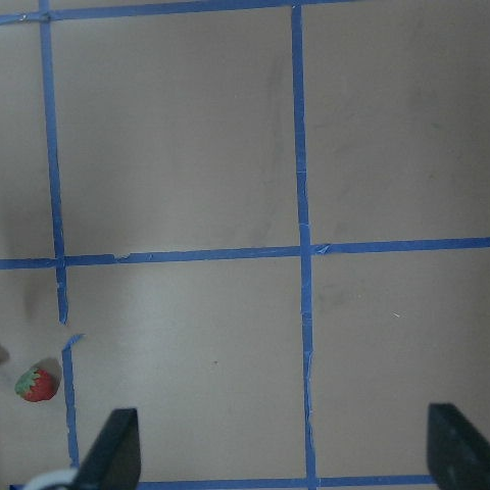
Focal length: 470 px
fingertip plane to the red strawberry at (35, 387) (cm) = 28
the red strawberry at (35, 387) left or right of hand = left
